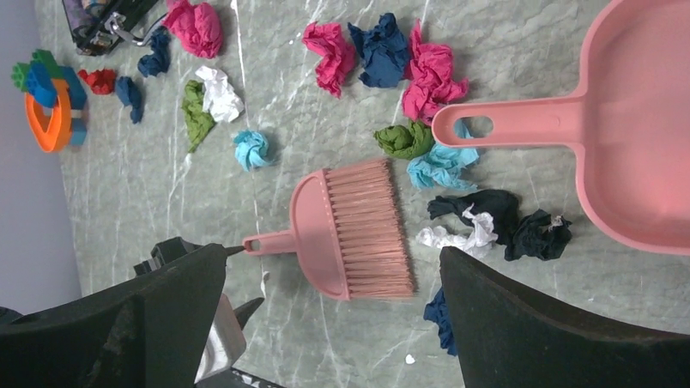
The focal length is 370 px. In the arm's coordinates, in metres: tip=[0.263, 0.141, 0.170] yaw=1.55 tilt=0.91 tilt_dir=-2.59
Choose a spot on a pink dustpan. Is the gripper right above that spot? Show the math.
Pink dustpan: pixel (627, 120)
Where the gripper would land: (450, 208)
Offset right in the image ≈ 0.097 m
Offset up in the image ≈ 0.057 m
Image right, in the arm's axes = (cos(yaw), sin(yaw)) = (cos(1.55), sin(1.55)) = (0.021, 1.000)
Image up, in the arm's axes = (-sin(yaw), cos(yaw)) = (-1.000, 0.021)
Move = offset right × image right + offset up × image up = 0.097 × (0.021, 1.000) + 0.057 × (-1.000, 0.021) = (-0.055, 0.098) m
Goal = tip + move = (0.263, 0.141) + (-0.055, 0.098) = (0.208, 0.239) m
Length of the move = √((-0.055)² + 0.098²) = 0.112 m
Lined up (within 0.02 m)? 0.112 ≥ 0.02, so no
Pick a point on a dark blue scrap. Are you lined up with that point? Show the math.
Dark blue scrap: pixel (382, 45)
Where the gripper would land: (450, 208)
Offset right in the image ≈ -0.056 m
Offset up in the image ≈ 0.118 m
Image right, in the arm's axes = (cos(yaw), sin(yaw)) = (cos(1.55), sin(1.55)) = (0.021, 1.000)
Image up, in the arm's axes = (-sin(yaw), cos(yaw)) = (-1.000, 0.021)
Move = offset right × image right + offset up × image up = -0.056 × (0.021, 1.000) + 0.118 × (-1.000, 0.021) = (-0.119, -0.054) m
Goal = tip + move = (0.263, 0.141) + (-0.119, -0.054) = (0.144, 0.087) m
Length of the move = √((-0.119)² + (-0.054)²) = 0.131 m
Lined up (within 0.02 m)? 0.131 ≥ 0.02, so no
